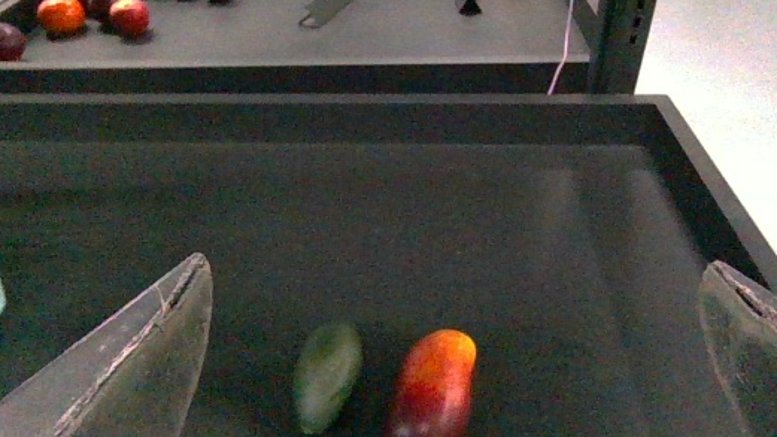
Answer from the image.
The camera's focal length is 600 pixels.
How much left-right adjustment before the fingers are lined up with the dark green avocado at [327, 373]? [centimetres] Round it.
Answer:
left 7 cm
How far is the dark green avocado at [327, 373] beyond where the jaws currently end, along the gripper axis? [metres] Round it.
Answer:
0.26 m
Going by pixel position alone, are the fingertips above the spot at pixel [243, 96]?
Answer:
no
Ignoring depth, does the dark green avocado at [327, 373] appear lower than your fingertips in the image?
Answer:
yes
